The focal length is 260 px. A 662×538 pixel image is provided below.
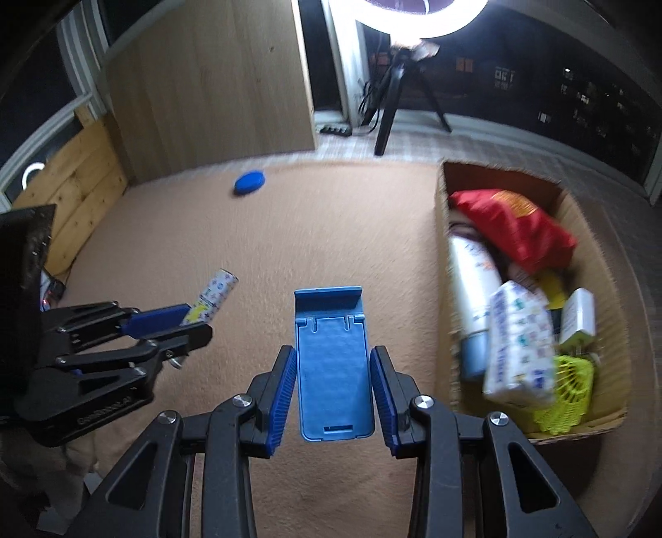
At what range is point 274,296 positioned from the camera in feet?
0.807

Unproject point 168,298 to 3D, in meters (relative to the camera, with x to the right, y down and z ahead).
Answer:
(-0.203, 0.014, 0.271)

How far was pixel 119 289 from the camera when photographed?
306 millimetres

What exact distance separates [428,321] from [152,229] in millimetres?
462

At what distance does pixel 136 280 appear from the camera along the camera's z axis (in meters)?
0.306

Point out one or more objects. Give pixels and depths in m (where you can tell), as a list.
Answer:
- blue plastic phone stand (331, 364): 0.120 m
- lighter (213, 296): 0.172 m
- red snack bag (513, 224): 0.162 m
- tissue pack (521, 344): 0.113 m
- open cardboard box (445, 232): 0.179 m
- white charger (579, 315)

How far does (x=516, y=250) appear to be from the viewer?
15.8 centimetres

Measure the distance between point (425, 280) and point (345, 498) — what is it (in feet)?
0.652

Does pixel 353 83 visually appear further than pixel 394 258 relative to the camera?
Yes

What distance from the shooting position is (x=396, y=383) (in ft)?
0.290

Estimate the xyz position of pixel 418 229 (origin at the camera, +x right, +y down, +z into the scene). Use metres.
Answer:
(0.094, -0.062, 0.263)

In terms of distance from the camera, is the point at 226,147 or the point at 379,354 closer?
the point at 379,354

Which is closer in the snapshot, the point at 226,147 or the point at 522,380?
the point at 522,380

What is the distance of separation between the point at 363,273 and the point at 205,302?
0.144 metres

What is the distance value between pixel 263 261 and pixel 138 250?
0.273 meters

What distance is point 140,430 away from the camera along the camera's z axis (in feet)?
0.592

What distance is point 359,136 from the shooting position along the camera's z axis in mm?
417

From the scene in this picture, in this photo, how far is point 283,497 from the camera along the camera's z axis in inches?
5.63
